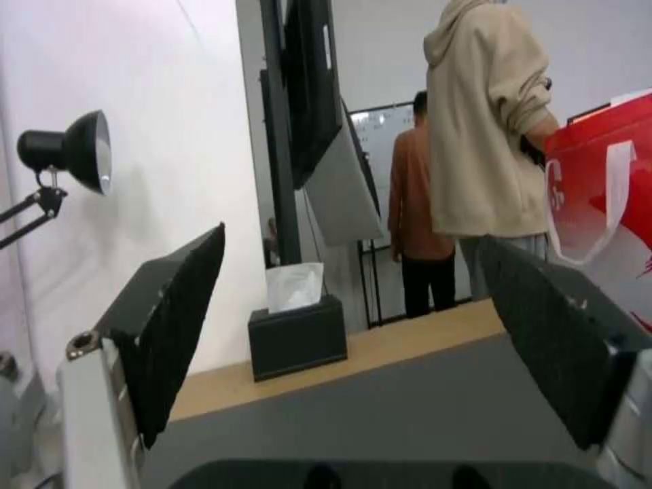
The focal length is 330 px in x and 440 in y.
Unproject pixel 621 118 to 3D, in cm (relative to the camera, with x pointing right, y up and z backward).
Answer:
(40.7, 13.0, -44.9)

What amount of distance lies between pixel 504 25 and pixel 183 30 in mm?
1054

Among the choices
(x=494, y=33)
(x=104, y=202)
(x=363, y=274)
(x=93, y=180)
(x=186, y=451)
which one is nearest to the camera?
(x=186, y=451)

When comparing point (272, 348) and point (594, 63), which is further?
point (594, 63)

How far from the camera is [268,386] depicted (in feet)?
2.15

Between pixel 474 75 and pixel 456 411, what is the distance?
1047 mm

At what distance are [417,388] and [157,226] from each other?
25.77 inches

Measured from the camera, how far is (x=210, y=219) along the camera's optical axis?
2.705 feet

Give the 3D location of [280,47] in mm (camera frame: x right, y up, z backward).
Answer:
(-133, 431, -963)

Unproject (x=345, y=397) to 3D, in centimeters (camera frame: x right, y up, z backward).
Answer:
(3.3, -19.1, -54.7)

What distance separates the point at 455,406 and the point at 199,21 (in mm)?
847

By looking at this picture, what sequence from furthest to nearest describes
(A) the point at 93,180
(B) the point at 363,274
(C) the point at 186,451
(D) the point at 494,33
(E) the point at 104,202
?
(B) the point at 363,274
(D) the point at 494,33
(E) the point at 104,202
(A) the point at 93,180
(C) the point at 186,451

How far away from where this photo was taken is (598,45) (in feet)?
11.13

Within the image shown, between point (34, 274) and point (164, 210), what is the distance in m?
0.30

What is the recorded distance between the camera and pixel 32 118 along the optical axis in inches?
29.27

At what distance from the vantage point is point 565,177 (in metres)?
0.55

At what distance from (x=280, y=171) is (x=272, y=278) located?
13.32 inches

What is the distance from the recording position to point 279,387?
0.64 metres

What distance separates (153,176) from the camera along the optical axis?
0.80 m

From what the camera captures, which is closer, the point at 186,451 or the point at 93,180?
the point at 186,451

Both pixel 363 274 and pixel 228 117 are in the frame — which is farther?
pixel 363 274

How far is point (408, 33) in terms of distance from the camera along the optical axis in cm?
311.3

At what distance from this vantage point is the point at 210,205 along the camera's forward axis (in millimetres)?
824
